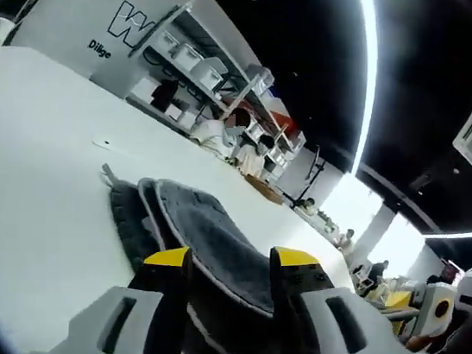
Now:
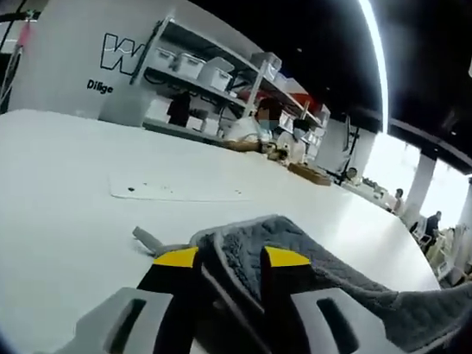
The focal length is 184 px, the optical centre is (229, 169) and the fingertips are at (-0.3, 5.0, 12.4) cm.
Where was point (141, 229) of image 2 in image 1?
[107, 165]
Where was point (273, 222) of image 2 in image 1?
[204, 195]
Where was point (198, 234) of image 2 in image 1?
[147, 178]
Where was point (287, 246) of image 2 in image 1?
[209, 216]
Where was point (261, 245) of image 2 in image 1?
[189, 206]
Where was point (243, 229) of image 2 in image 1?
[179, 187]
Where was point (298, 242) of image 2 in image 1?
[219, 217]
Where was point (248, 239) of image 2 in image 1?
[180, 195]
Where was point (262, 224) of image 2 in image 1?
[194, 192]
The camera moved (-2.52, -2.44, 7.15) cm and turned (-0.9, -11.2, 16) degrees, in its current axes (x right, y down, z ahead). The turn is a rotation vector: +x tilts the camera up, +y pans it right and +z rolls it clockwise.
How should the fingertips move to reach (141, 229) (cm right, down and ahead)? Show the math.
Same point in image 1: (107, 165)
Lens distortion: large, but it mostly cancels out here
Corrected for the turn = (107, 165) rotated by (0.9, 11.2, -16) degrees = (156, 188)
Disparity in y = 188 - 229 = -41 px
Pixels from centre = 188 - 169 = 19 px
Depth = (focal length * move down - pixels from centre * move ahead) / disparity = (184 * (-2.44) - 19 * 7.15) / (-41) = (-448.96 - 135.85) / (-41) = -584.81 / (-41) = 14.3 cm
Right of the camera ~ -7.8 cm
Down from the camera ~ 5.3 cm
From the fingertips = (right, down, depth) - fingertips = (-7.8, 5.3, 14.3) - (-0.3, 5.0, 12.4) = (-7.5, 0.3, 1.9) cm
Between the fingers? no
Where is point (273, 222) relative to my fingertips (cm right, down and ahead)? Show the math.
Same point in image 1: (204, 195)
Lens distortion: small
Corrected for the turn = (204, 195) rotated by (0.9, 11.2, -16) degrees = (247, 193)
Disparity in y = 193 - 222 = -29 px
Pixels from centre = 193 - 169 = 24 px
Depth = (focal length * move down - pixels from centre * move ahead) / disparity = (184 * (-2.44) - 24 * 7.15) / (-29) = (-448.96 - 171.6) / (-29) = -620.56 / (-29) = 21.4 cm
Right of the camera ~ 5.5 cm
Down from the camera ~ 6.5 cm
From the fingertips = (right, down, depth) - fingertips = (5.5, 6.5, 21.4) - (-0.3, 5.0, 12.4) = (5.8, 1.5, 9.0) cm
Between the fingers? no
